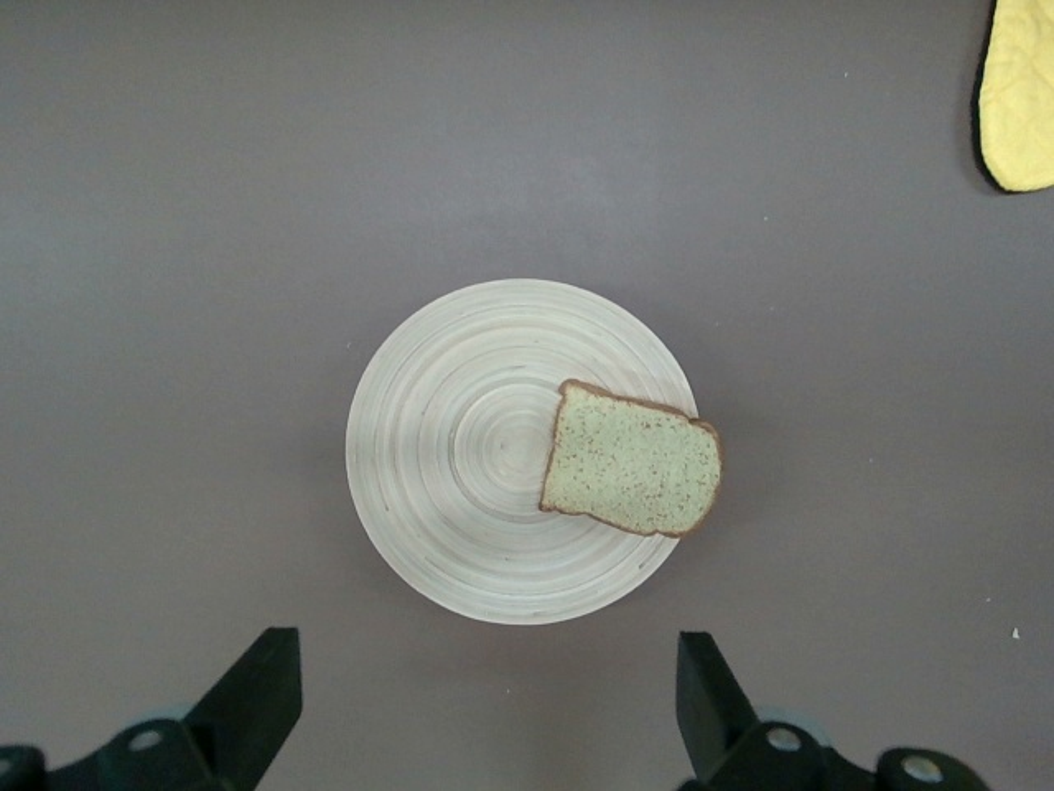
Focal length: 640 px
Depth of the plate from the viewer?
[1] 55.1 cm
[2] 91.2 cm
1
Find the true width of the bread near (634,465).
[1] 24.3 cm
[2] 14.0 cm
2
